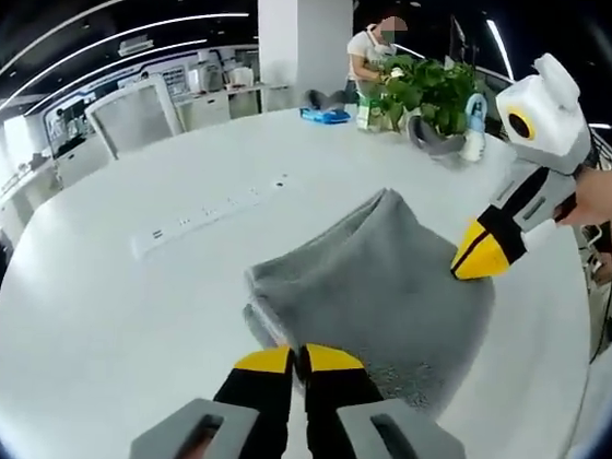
| distance the surface at (434, 286) to the white power strip at (213, 210) | 28.8 cm |
| distance the surface at (413, 63) to the grey towel at (369, 286) | 70.3 cm |
| distance the surface at (238, 218) to the surface at (490, 330) | 32.3 cm |
| distance the surface at (161, 112) to the surface at (156, 200) | 66.3 cm |
